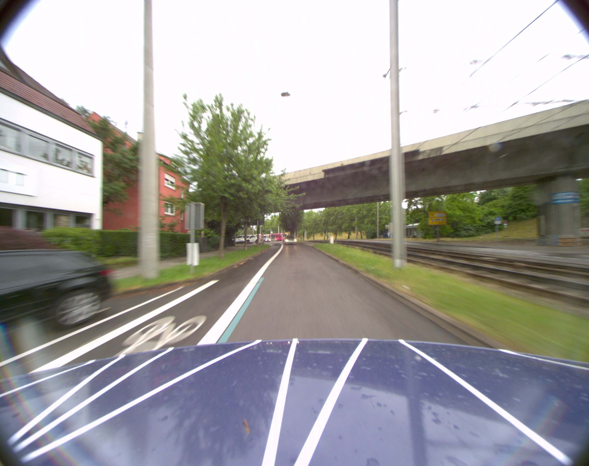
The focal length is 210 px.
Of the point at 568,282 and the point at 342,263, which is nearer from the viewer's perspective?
the point at 568,282

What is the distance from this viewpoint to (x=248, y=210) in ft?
49.0

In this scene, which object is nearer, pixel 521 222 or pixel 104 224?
pixel 104 224

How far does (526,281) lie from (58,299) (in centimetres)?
1148

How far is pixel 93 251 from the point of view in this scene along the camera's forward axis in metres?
10.5

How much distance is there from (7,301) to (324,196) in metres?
29.3

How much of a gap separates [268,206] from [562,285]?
1640 centimetres

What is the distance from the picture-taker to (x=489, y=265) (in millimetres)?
9434

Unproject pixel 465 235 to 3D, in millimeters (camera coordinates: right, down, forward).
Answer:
(36052, -42, 43917)

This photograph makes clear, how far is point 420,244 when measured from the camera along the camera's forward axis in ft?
101

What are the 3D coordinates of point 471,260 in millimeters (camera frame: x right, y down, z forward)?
(10282, 1448, 12071)

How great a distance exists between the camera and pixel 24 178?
10.2 metres

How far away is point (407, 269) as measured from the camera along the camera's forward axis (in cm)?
837

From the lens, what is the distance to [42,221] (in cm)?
1197

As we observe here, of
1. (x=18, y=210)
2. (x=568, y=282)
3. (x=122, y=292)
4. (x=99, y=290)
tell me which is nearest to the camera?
(x=99, y=290)

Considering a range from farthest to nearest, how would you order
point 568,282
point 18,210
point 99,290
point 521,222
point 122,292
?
point 521,222, point 18,210, point 568,282, point 122,292, point 99,290

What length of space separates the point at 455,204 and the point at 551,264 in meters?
33.6

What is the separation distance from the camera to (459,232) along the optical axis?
148 ft

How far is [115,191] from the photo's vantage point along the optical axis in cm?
1487

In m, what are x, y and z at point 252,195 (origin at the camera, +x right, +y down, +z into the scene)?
(-2.57, -2.39, 12.40)

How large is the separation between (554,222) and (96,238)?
114 feet

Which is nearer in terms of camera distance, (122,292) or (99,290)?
(99,290)

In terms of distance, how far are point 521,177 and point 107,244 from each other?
34.0 m
